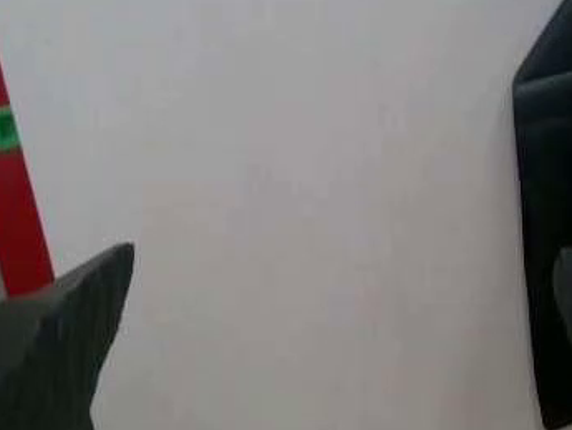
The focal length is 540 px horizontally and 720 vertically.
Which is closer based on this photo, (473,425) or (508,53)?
(508,53)

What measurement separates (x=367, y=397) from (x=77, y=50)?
0.365 m

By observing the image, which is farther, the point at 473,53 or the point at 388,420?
the point at 388,420

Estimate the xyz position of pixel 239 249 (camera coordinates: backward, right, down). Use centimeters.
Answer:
(-51.1, -4.3, 2.5)

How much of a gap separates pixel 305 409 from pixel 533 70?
1.018ft

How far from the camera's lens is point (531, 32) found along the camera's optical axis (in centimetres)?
43.8

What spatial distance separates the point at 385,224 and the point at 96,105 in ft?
0.909

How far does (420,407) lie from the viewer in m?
0.514

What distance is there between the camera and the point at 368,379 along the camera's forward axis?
20.32 inches

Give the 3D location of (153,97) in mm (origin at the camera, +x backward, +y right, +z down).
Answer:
(-495, -119, -79)

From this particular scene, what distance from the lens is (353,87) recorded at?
0.468m

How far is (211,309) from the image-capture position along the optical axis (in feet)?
1.728

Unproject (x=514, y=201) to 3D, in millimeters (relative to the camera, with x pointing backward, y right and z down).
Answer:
(-465, 200, -8)

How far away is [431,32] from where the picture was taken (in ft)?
1.476

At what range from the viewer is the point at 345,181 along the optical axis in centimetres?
48.4

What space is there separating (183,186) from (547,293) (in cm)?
33.1

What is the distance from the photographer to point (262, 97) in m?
0.481

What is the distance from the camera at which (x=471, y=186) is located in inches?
18.41

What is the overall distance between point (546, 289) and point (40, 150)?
18.50 inches

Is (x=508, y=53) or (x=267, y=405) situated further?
(x=267, y=405)

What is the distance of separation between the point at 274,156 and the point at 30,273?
1.304 ft
